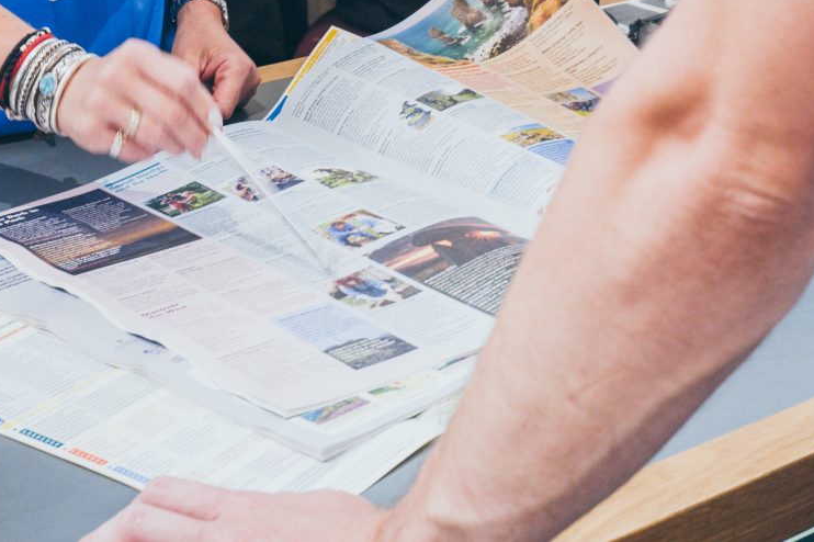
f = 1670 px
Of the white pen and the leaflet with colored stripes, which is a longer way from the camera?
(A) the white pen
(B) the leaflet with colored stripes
A
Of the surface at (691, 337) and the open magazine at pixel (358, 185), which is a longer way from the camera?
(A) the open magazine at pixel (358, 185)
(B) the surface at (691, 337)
A
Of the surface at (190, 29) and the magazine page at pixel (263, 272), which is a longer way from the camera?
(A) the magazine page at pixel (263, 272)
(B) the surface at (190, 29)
B
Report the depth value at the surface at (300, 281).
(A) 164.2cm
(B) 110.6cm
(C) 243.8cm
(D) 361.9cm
B
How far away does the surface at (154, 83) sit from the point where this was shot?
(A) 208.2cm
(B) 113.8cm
B
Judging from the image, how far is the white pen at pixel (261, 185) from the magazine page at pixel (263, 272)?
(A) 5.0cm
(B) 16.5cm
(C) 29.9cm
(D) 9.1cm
D
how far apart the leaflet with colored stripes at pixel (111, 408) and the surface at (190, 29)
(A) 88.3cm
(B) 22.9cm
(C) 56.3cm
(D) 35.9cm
C
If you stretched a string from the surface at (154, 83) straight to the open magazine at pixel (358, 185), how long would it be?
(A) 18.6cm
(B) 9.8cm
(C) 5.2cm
A
